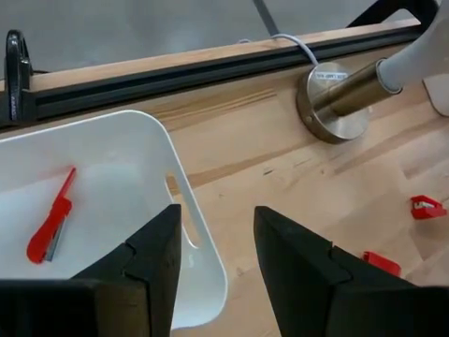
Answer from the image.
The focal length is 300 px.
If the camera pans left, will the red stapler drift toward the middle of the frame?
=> yes
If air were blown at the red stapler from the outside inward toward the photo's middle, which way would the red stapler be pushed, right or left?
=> right
